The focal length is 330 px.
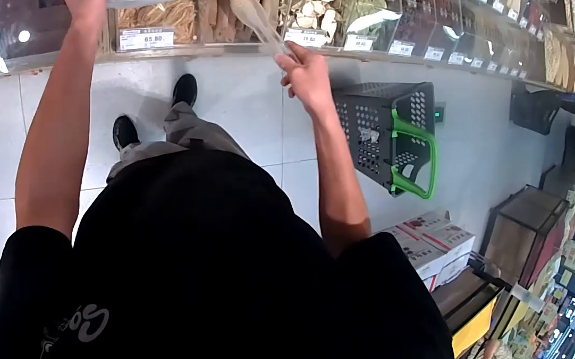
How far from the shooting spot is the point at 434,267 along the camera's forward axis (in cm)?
192.4

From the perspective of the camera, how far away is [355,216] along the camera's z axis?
473mm

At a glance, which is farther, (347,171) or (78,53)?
(347,171)

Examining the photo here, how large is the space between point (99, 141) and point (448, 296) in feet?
7.602

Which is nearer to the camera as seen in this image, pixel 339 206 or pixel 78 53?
pixel 78 53

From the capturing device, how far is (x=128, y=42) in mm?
492

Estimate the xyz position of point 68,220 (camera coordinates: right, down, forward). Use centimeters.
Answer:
(-22.7, 4.8, 28.6)

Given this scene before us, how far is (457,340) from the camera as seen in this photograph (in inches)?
75.11

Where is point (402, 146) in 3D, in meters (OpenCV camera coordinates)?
(0.586, -0.154, 1.564)

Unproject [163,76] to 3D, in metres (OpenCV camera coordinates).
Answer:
(-0.499, -0.431, 1.232)

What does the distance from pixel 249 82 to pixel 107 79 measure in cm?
61.1

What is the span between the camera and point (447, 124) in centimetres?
235.7

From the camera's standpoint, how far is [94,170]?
1222 mm

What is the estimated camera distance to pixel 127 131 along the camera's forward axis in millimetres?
1192

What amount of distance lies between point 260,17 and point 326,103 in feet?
0.666

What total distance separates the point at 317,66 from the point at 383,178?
89.9cm

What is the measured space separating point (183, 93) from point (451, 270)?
2085 millimetres

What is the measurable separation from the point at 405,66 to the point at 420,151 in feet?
1.884

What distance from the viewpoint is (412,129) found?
106.0cm

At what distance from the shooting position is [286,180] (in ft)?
5.687
